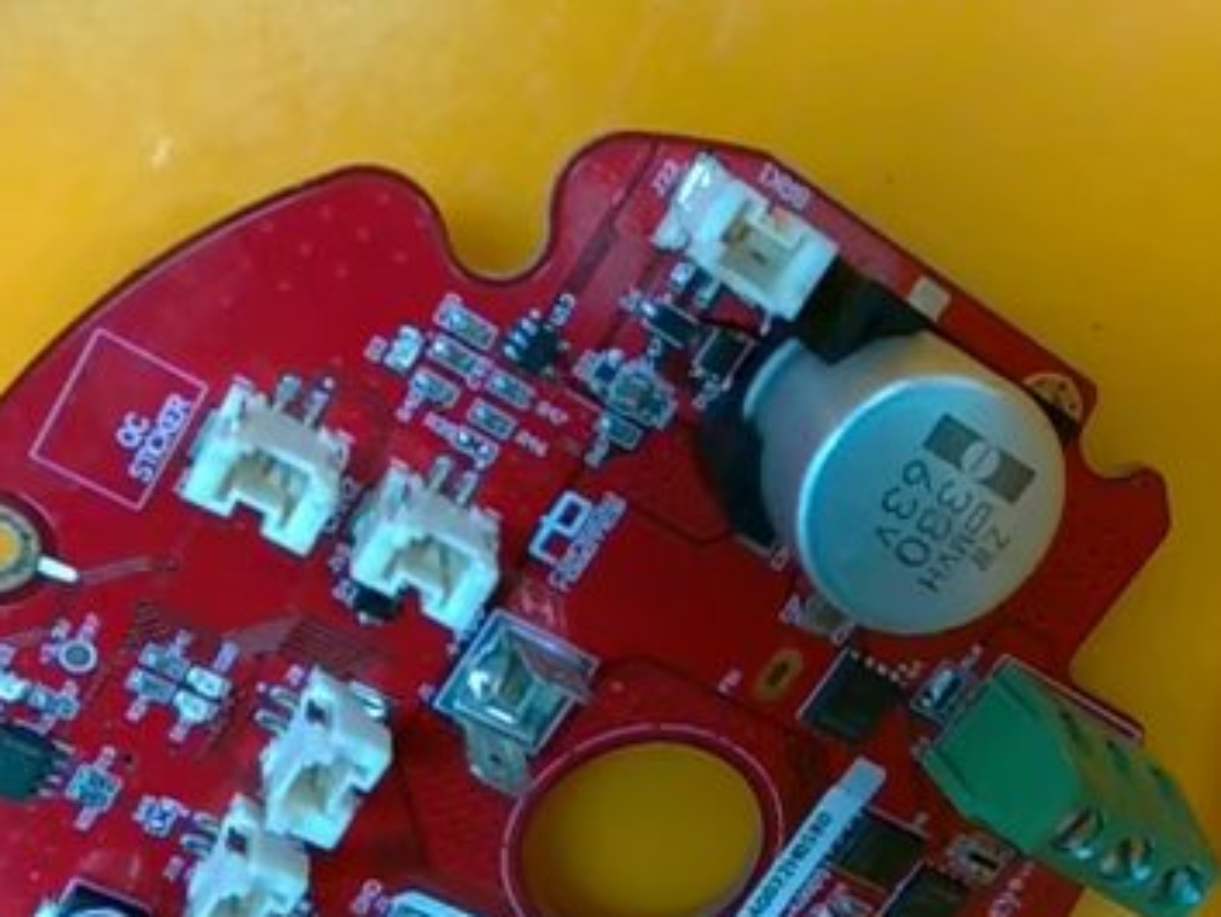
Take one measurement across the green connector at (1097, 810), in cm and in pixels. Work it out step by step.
Physical span ~ 2.0 cm
Edges: (956, 709), (1212, 892)
Apparent span = sqrt((1212 - 956)**2 + (892 - 709)**2) = 315 px
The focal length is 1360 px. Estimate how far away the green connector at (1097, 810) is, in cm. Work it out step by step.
Distance = focal length * physical span / apparent span = 1360 * 2.0 / 315 = 8.6 cm
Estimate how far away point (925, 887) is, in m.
0.103
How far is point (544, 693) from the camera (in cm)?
9.1
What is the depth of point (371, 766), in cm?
8.9
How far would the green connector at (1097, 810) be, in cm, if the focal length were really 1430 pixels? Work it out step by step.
Distance = focal length * physical span / apparent span = 1430 * 2.0 / 315 = 9.1 cm
